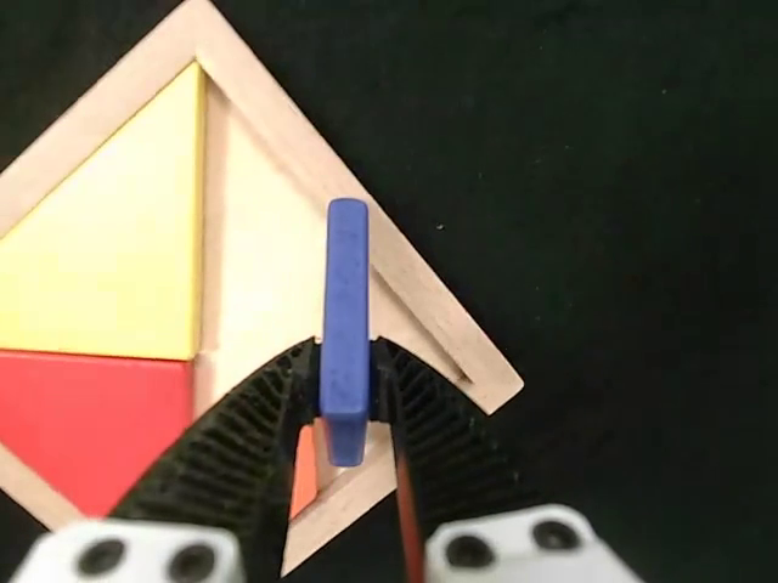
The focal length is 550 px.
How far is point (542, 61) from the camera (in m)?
0.14
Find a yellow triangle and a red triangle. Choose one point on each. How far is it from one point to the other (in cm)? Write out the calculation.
Yellow triangle: at (101, 266), depth ≈ 14.0 cm
Red triangle: at (88, 419), depth ≈ 14.8 cm
Difference in the image plane ≈ 4.1 cm
Depth difference = 14.8 − 14.0 = 0.8 cm
Distance = √(difference in the image plane² + depth difference²) = √(4.1² + 0.8²) = 4.2 cm
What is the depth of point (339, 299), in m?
0.12
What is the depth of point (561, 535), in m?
0.08
